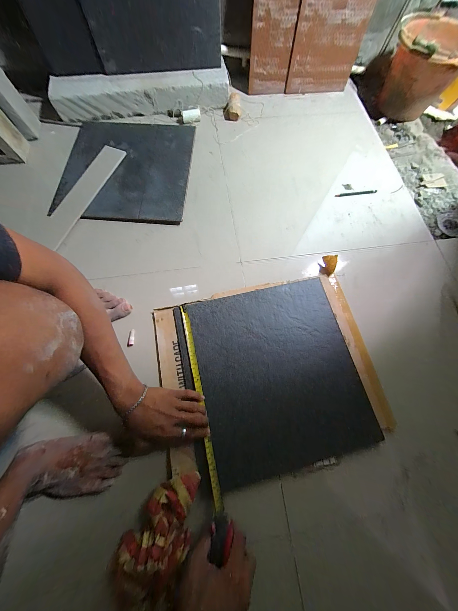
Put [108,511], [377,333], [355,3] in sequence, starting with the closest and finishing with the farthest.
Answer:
[108,511] < [377,333] < [355,3]

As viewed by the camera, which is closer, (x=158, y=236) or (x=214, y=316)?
(x=214, y=316)

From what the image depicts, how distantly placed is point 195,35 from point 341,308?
1076 millimetres

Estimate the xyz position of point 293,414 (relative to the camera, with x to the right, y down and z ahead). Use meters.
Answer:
(0.141, 0.239, 0.444)

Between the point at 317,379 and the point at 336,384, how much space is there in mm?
45

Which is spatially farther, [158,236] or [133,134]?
[133,134]

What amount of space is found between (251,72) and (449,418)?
127.6 cm

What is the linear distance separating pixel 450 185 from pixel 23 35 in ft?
5.126

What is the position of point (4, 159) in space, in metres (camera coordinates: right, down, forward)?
(-0.723, -0.467, 0.648)

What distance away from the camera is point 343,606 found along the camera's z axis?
291 mm

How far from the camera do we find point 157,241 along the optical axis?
602mm

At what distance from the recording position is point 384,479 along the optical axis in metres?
0.436

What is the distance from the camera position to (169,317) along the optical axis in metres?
0.516

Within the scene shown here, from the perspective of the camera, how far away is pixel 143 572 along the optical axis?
1.103ft

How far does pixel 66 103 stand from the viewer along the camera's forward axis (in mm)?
677

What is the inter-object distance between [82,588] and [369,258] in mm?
917

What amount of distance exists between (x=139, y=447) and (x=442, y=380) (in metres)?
0.752

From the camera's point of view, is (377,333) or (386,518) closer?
(386,518)

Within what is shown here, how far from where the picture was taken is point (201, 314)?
0.513 m

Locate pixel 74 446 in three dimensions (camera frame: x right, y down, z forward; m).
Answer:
(-0.298, 0.271, 0.388)

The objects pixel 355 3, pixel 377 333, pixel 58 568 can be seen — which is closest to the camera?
pixel 58 568

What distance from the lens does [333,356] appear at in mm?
486

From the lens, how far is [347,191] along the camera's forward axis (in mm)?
667
